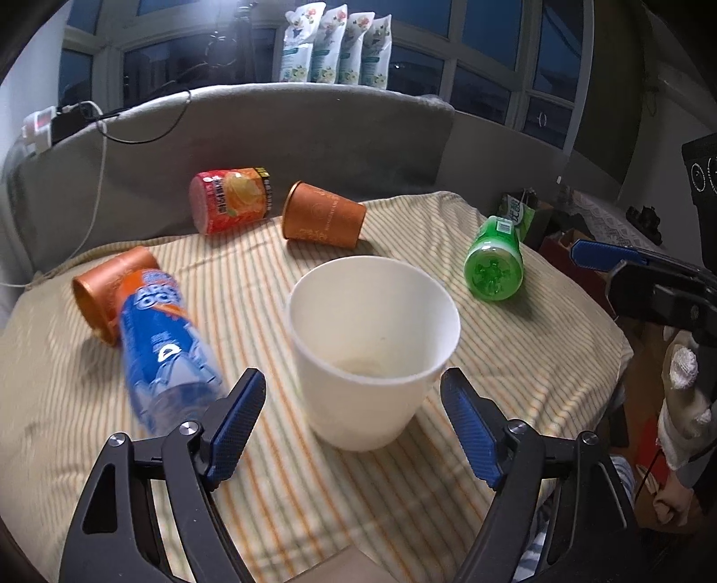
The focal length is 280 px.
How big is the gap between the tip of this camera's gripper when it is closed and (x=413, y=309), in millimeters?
44

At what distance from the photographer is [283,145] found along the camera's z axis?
1.200ft

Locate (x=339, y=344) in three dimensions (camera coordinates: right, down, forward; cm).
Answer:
(-0.8, 2.6, 15.4)

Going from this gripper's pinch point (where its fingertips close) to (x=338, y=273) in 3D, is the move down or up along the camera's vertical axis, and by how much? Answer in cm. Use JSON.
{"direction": "up", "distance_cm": 4.7}

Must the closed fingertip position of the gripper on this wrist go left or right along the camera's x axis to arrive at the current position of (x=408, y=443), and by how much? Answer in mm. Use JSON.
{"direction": "right", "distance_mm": 36}

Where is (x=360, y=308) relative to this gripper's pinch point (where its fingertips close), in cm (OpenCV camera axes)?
(0.4, -3.0, 1.8)

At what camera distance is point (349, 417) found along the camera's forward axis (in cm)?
11.2

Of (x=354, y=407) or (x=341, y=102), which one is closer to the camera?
(x=354, y=407)

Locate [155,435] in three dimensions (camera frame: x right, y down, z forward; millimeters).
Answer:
(-111, 77, 112)

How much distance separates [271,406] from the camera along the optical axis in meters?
0.172

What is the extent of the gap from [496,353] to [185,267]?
33.5cm

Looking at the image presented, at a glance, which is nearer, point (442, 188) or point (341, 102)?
point (341, 102)

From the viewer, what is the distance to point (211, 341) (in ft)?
0.675

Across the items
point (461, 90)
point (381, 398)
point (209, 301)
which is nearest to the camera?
point (381, 398)

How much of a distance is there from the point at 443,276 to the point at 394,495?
0.238m

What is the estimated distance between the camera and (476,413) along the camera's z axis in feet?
0.258

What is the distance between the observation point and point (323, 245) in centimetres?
32.8

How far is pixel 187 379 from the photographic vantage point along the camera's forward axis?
0.387 feet

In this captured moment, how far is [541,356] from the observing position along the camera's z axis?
0.222 metres

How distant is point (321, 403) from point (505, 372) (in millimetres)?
173

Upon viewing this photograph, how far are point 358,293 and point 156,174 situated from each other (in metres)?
0.362

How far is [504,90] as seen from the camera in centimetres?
126.2

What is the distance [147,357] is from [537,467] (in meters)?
0.173

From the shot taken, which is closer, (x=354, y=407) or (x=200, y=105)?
(x=354, y=407)

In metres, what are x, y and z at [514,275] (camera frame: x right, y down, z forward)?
(0.163, -0.023, 0.245)

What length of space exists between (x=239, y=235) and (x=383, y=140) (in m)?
0.302

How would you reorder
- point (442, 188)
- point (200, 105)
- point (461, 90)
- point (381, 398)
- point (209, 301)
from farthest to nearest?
point (461, 90)
point (442, 188)
point (200, 105)
point (209, 301)
point (381, 398)
